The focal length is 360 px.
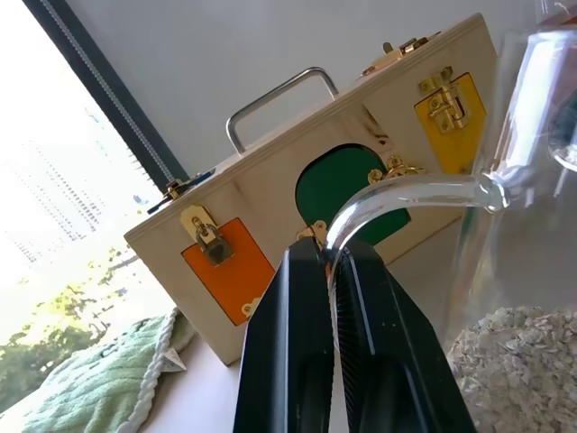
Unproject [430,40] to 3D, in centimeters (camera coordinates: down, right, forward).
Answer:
(-12.2, 9.5, 23.9)

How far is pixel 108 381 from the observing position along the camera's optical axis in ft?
0.932

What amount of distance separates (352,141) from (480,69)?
10.5cm

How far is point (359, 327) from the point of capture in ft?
0.211

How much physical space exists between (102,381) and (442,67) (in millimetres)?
352

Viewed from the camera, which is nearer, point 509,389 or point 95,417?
point 509,389

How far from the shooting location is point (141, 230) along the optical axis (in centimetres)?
22.7

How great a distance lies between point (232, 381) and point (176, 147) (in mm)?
432

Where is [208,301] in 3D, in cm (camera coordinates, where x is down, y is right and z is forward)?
(5.7, -5.7, 24.7)

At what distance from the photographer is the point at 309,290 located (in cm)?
6.9

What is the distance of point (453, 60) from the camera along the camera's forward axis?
241 mm

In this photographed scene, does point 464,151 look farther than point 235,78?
No

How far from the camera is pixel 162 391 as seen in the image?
0.933ft

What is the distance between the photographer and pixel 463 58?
0.242 metres

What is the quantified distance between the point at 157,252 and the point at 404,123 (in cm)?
18.7

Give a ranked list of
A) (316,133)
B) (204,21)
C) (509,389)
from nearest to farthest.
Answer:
(509,389) → (316,133) → (204,21)

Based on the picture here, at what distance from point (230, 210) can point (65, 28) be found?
528mm

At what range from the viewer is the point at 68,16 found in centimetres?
54.5

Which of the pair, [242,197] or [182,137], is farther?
[182,137]

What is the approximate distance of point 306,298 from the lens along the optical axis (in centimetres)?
6.7

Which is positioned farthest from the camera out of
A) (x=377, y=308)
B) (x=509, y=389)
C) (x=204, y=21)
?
(x=204, y=21)

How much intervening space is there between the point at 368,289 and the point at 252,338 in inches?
0.96

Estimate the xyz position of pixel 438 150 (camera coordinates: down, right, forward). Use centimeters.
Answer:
(-5.0, 10.6, 25.4)
